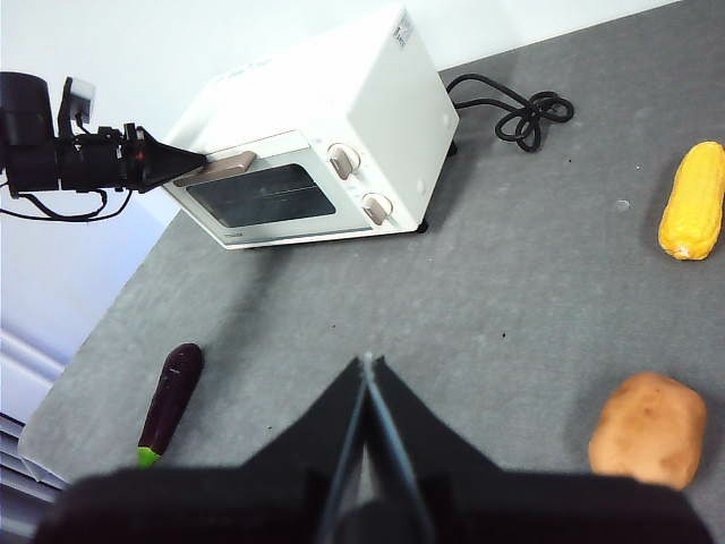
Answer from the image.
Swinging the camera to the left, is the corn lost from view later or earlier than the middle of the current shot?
Earlier.
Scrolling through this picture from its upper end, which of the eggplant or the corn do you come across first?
The corn.
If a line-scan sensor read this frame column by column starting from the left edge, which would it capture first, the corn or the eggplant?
The eggplant.
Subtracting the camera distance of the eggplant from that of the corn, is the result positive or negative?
Negative.
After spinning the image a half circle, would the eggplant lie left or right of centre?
Right.
